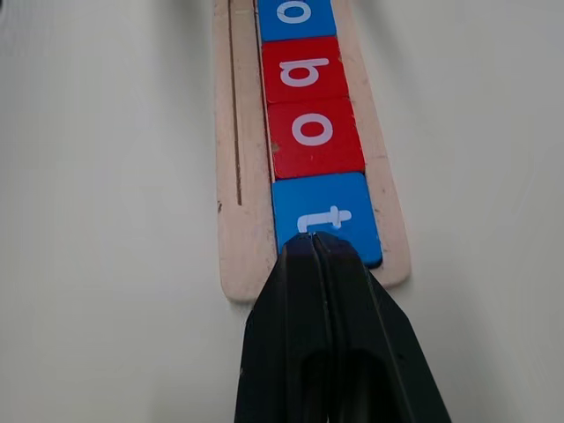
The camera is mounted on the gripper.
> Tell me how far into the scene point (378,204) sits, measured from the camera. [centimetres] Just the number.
11.2
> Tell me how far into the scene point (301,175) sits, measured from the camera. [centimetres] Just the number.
11.4
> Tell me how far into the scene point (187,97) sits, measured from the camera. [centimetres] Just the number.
13.7
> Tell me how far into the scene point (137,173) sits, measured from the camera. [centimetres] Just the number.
12.5
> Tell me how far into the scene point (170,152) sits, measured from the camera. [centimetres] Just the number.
12.8
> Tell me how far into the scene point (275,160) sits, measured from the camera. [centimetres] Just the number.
11.6
